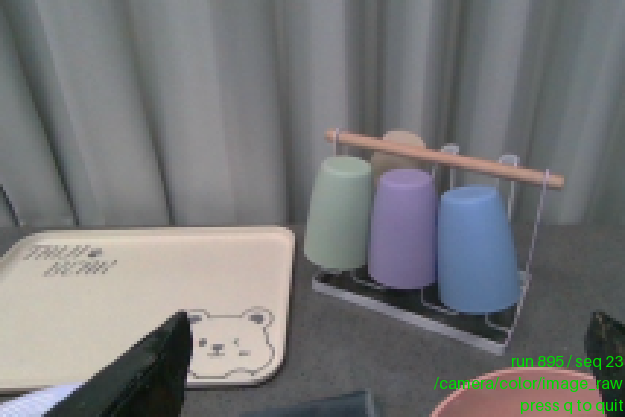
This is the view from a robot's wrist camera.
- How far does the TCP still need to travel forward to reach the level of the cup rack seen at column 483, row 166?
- 0.356 m
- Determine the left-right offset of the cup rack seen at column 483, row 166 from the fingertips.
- 0.131 m to the right
